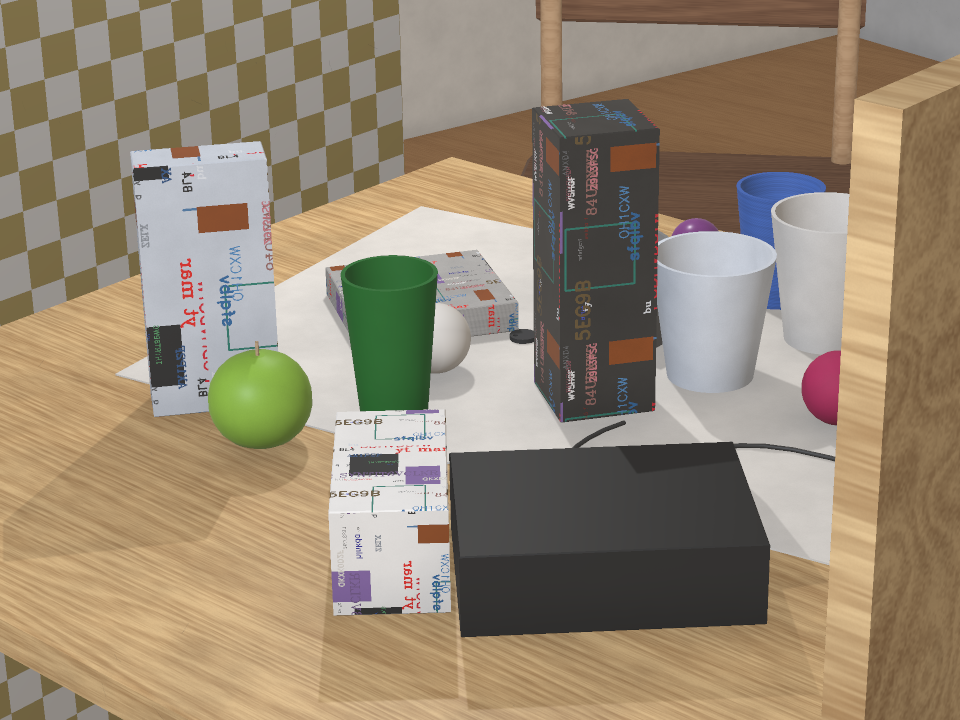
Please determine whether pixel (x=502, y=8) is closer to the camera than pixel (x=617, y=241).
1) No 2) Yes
1
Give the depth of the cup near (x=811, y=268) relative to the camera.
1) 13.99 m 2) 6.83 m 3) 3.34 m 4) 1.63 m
4
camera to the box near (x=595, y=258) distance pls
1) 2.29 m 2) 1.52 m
2
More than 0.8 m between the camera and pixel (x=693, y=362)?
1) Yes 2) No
1
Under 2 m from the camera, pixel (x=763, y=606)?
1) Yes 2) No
1
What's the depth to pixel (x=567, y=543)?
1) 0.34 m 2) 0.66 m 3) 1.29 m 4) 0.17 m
3
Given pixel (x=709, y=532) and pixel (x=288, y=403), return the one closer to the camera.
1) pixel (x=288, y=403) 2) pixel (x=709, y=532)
2
